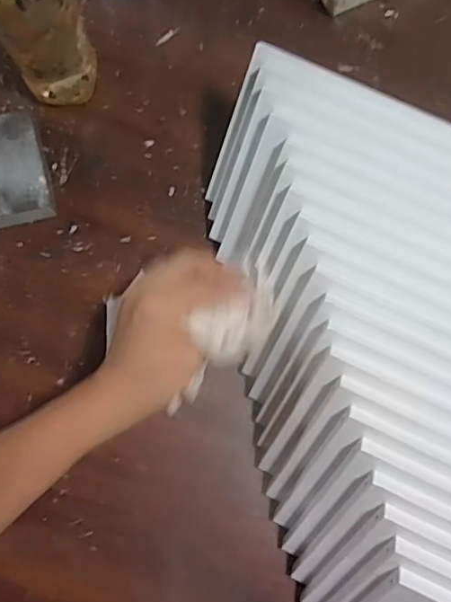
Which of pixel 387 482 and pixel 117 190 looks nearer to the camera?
pixel 387 482

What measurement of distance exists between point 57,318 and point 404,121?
33.6cm

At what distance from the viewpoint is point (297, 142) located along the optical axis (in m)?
0.398

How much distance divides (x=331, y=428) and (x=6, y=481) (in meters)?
0.221

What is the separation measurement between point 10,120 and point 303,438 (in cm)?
38.7

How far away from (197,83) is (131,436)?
0.350 metres

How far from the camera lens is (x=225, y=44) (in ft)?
1.782

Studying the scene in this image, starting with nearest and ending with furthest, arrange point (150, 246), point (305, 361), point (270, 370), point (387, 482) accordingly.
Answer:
1. point (387, 482)
2. point (305, 361)
3. point (270, 370)
4. point (150, 246)

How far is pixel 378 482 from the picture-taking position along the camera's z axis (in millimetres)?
347

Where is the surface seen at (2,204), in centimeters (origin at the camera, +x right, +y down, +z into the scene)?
(-20.3, -8.7, 47.5)

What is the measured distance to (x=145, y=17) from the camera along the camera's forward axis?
0.550 metres

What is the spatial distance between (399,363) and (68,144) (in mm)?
369

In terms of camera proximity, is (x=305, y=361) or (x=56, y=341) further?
(x=56, y=341)

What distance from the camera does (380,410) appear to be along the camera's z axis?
0.361 metres

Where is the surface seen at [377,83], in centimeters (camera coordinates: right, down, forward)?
(15.5, -22.2, 54.2)

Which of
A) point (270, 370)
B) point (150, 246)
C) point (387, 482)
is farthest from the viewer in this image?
point (150, 246)

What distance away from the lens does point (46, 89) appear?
49.9cm

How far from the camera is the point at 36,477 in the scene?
336mm

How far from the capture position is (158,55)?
0.538 metres

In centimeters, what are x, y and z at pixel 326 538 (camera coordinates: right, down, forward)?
(7.6, 18.1, 39.2)

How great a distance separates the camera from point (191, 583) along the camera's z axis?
434 millimetres

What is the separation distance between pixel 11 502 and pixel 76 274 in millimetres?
220
